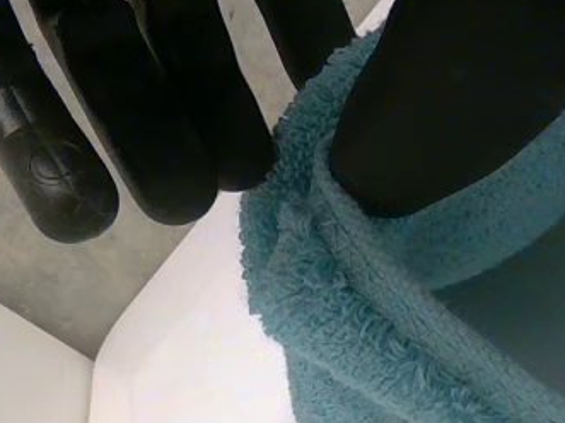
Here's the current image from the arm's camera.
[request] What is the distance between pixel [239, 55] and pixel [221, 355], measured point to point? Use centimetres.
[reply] 31.2 cm
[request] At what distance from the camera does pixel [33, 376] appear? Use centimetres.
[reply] 57.4 cm
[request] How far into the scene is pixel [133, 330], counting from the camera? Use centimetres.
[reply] 61.8 cm
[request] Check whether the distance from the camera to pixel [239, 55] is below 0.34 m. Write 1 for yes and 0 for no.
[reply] 0
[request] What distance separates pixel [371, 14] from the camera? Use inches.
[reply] 25.1 in
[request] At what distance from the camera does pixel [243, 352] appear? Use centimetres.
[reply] 41.1 cm
